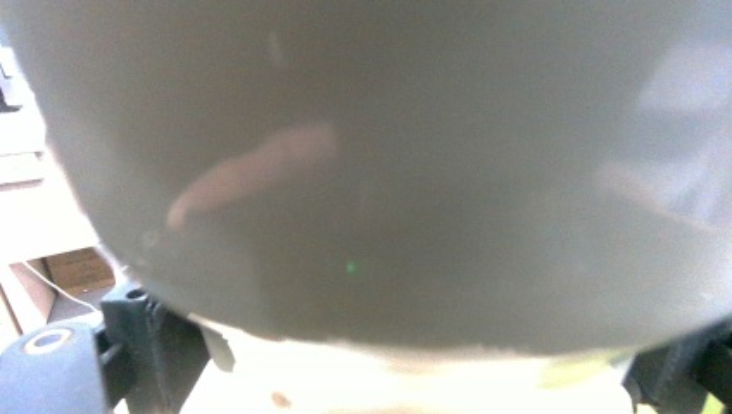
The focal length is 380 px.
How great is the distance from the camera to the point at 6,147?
109.6 cm

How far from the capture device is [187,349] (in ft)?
0.26

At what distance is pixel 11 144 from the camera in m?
1.10

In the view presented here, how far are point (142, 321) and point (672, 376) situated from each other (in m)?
0.10

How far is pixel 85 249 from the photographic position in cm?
158.9

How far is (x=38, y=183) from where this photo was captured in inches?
46.39

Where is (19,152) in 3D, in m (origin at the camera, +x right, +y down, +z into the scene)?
(-1.038, -0.164, 1.116)

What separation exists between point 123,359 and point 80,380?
0.037 ft

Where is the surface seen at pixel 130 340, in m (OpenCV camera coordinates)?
(-0.045, 0.026, 0.071)

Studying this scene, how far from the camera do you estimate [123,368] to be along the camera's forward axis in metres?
0.07

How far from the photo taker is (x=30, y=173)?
3.751ft

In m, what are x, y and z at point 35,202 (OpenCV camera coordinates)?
(-1.060, -0.015, 1.192)

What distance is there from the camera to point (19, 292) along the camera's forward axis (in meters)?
1.27

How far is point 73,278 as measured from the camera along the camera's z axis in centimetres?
158.4
